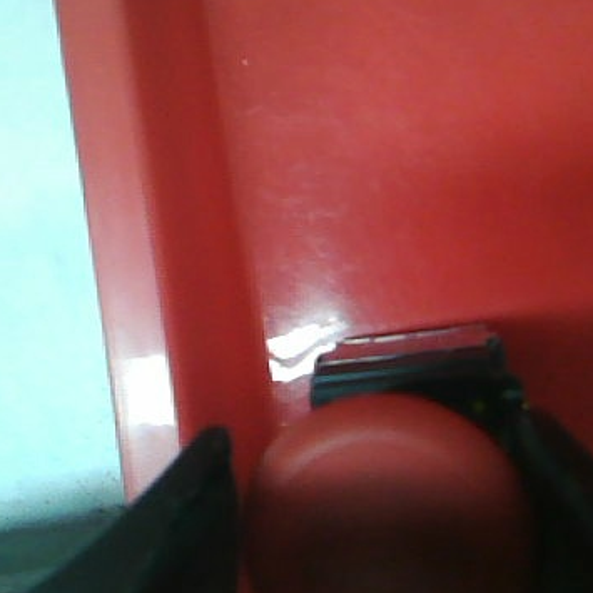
Q: How far are the fingers' ends from the red tray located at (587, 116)?
A: Roughly 9.0 centimetres
